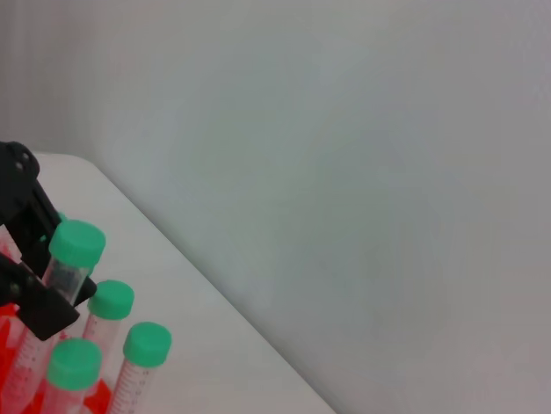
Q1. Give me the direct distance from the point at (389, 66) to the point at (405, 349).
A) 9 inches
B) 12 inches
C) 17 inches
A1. A) 9 inches

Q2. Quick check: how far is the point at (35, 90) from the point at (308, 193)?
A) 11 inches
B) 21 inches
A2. B) 21 inches

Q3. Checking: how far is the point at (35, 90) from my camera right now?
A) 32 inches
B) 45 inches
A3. A) 32 inches

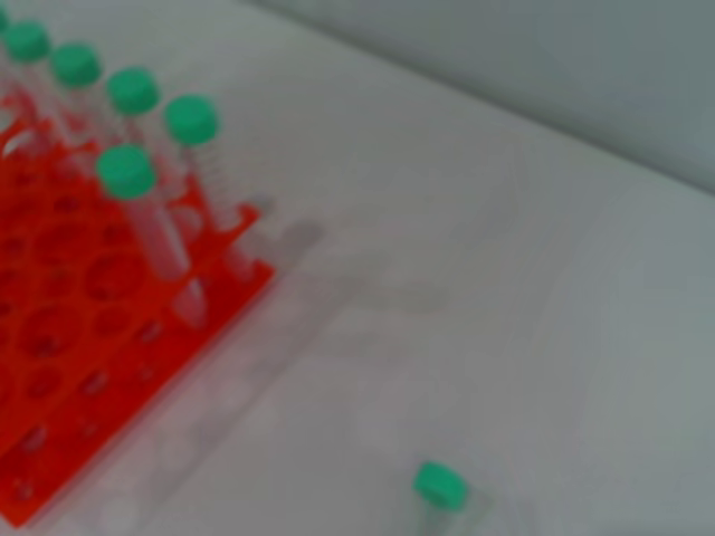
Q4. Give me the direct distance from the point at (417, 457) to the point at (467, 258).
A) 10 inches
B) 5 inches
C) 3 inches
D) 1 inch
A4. B) 5 inches

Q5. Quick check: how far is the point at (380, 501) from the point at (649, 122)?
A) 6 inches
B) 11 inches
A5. B) 11 inches

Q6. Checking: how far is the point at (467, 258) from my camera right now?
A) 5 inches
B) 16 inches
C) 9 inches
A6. B) 16 inches

